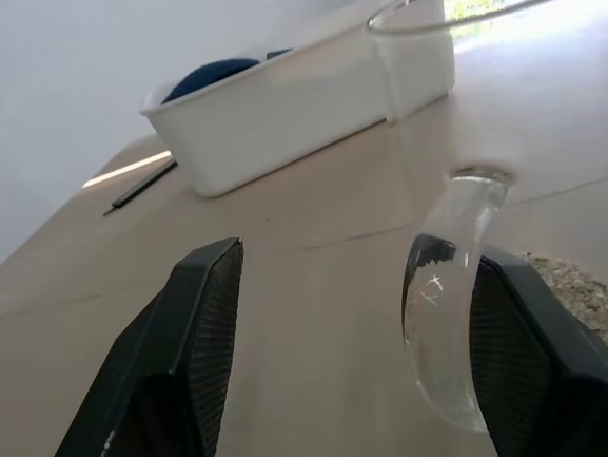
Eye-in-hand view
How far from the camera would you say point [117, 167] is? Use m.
0.543m, roughly.
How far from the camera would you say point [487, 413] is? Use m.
0.076m, roughly.
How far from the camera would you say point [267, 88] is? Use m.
0.294m, roughly.
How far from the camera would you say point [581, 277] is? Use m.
0.136m, roughly.
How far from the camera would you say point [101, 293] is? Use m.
0.278m, roughly.
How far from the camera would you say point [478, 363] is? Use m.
0.079m, roughly.
